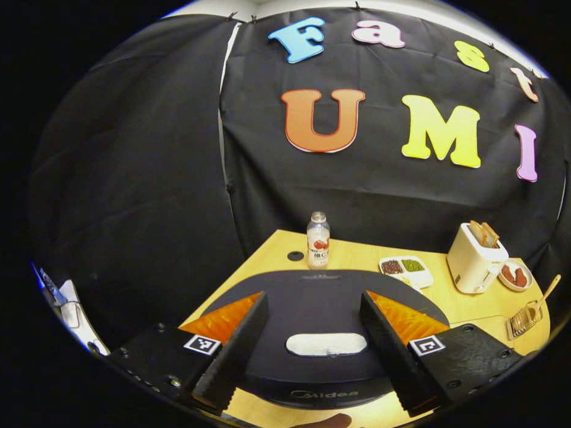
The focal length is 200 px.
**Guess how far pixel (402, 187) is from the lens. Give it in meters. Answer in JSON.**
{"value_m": 0.584}

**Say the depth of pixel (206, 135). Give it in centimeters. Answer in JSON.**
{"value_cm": 75.2}

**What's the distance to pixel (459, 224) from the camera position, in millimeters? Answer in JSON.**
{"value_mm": 513}

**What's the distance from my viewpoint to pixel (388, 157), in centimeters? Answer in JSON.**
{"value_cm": 57.3}

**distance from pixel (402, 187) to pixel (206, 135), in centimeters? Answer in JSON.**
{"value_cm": 83.7}

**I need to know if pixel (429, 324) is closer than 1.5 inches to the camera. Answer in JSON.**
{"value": false}

